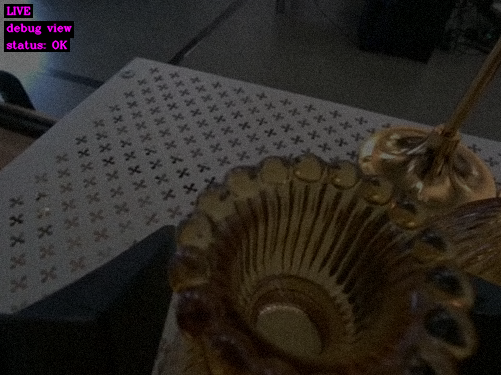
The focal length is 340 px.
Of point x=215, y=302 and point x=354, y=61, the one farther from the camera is point x=354, y=61.
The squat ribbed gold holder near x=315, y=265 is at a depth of ninety-four millimetres.
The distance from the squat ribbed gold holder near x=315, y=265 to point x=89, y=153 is one hundred forty-one millimetres.
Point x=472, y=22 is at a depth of two thousand five hundred twenty-eight millimetres.
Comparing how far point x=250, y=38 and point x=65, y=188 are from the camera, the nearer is point x=65, y=188.
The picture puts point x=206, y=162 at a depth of one hundred eighty millimetres.
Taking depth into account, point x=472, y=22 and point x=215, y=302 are three thousand two hundred two millimetres apart.
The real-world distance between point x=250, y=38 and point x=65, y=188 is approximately two thousand four hundred fourteen millimetres.
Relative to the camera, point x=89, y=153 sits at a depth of one hundred eighty millimetres.
